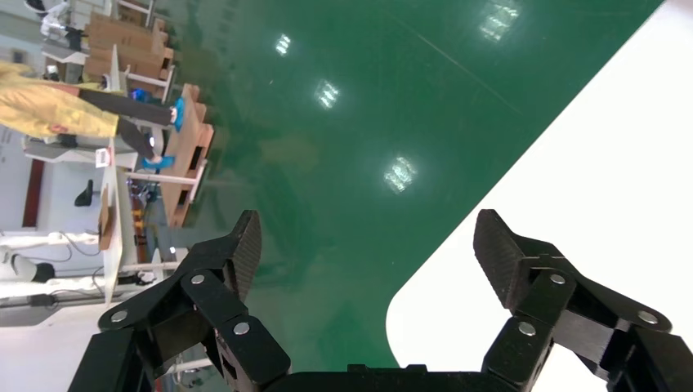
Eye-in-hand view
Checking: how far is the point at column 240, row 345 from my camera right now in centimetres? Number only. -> 8.2
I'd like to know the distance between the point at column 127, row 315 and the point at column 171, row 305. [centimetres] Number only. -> 1.2
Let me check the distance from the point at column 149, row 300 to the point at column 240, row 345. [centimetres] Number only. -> 3.7
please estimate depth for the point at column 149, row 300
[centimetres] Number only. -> 10.1
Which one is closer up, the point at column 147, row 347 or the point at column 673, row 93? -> point at column 147, row 347
